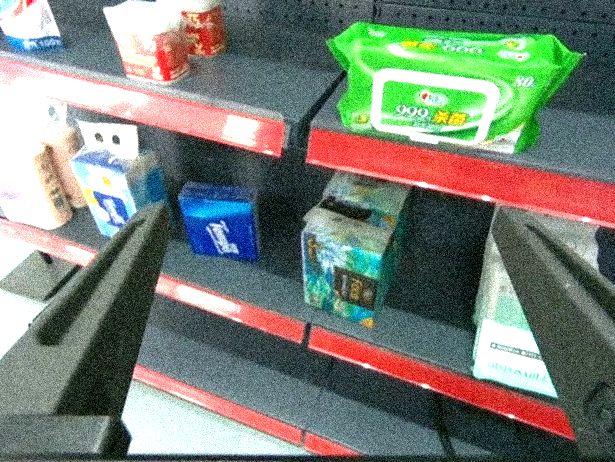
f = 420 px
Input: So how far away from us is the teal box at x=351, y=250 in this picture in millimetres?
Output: approximately 637 mm
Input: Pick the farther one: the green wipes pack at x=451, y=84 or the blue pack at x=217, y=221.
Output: the blue pack
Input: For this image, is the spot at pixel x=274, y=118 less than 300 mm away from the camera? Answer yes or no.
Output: no
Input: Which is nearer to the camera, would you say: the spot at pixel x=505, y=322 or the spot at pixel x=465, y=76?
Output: the spot at pixel x=465, y=76
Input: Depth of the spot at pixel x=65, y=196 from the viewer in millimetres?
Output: approximately 1005 mm
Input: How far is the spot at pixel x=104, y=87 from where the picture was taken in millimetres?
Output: approximately 570 mm
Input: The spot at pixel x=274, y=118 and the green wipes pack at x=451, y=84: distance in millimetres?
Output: approximately 197 mm
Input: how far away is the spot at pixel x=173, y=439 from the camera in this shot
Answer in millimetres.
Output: approximately 1137 mm
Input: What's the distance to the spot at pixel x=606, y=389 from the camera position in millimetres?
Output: approximately 78 mm
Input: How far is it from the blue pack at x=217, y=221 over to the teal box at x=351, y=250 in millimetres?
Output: approximately 303 mm
